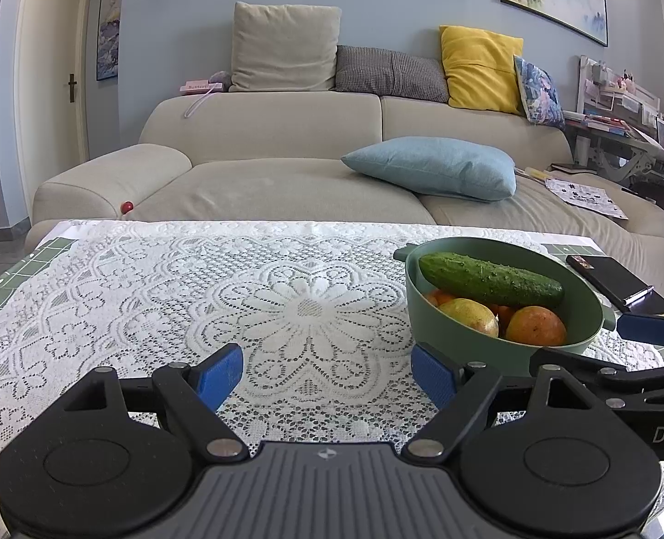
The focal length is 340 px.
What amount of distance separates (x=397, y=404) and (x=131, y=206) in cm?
77.4

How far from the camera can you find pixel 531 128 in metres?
1.28

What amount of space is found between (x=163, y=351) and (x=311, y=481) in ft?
0.97

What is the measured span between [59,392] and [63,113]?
2876 millimetres

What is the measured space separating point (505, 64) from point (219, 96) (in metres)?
1.27

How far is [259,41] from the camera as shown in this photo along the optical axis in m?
1.15

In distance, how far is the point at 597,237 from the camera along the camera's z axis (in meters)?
0.73

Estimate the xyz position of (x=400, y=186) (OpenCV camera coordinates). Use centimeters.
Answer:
(17.9, -21.6, 86.9)

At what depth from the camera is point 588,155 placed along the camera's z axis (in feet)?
4.33

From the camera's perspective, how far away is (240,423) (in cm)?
23.4

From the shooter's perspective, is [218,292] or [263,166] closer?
[218,292]

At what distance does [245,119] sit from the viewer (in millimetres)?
1209

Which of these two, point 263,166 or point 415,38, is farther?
point 415,38

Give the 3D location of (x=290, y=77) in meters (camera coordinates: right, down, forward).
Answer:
(-0.166, -0.776, 1.226)

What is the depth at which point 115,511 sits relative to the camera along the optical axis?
35 mm

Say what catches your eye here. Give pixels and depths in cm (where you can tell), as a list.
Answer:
- bowl [453,329]: 22.7 cm
- cucumber [489,280]: 29.5 cm
- lace cloth [187,300]
- small red ball [127,206]: 73.0 cm
- beige sofa [278,181]: 83.2 cm

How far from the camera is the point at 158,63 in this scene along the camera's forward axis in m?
1.23

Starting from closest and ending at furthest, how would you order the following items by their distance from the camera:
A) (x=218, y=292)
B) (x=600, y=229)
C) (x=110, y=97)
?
(x=218, y=292)
(x=600, y=229)
(x=110, y=97)
